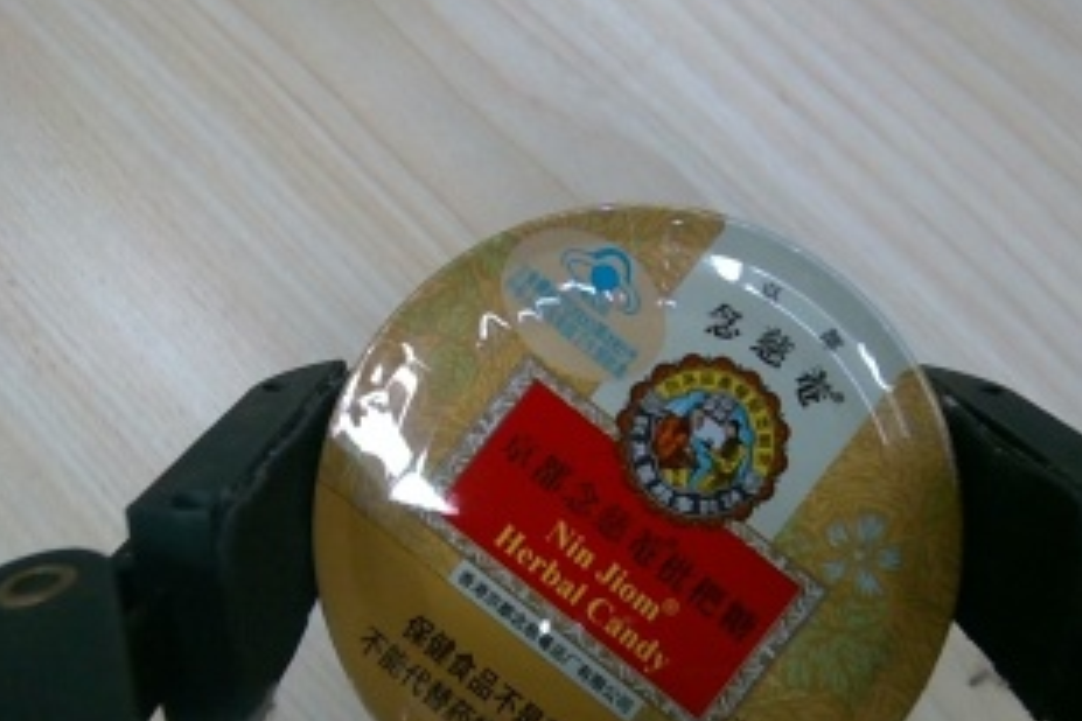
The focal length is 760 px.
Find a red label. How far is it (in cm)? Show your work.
Location: (663, 582)
Endpoints: (484, 444), (748, 652)
Apparent size = √((748 − 484)² + (652 − 444)²) = 336 px
True size ≈ 3.1 cm
Distance from the camera = focal length × true size ÷ apparent size = 760 × 3.1 ÷ 336 = 7.0 cm
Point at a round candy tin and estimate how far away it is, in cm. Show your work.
Location: (635, 509)
Endpoints: (320, 495), (954, 495)
Apparent size = 954 − 320 = 634 px
True size ≈ 6.0 cm
Distance from the camera = focal length × true size ÷ apparent size = 760 × 6.0 ÷ 634 = 7.2 cm
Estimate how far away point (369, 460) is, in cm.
7.2
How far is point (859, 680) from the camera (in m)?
0.071
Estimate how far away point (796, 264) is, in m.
0.071
